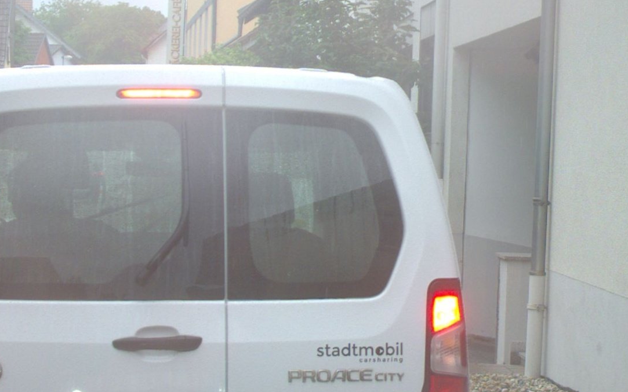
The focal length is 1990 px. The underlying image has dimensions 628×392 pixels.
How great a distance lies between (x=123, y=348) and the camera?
17.9ft

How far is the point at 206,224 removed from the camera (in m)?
5.56

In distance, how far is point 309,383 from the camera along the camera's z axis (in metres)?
5.48

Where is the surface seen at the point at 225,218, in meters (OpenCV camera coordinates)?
(-0.24, 0.06, 5.49)

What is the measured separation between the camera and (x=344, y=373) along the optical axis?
5542 millimetres

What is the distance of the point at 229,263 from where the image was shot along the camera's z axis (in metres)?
5.57

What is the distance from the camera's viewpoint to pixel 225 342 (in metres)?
5.49

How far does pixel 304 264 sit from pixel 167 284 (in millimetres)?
400

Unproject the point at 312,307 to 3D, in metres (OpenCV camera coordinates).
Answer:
(0.00, 0.31, 5.50)

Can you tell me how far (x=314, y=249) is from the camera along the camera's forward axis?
5527 millimetres

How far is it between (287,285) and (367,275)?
0.23 m

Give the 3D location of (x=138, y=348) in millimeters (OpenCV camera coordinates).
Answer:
(-482, 418, 5477)

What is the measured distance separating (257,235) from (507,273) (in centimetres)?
1417

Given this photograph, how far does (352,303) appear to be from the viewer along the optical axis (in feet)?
18.4

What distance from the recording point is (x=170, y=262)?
217 inches

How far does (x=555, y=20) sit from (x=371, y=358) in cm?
944
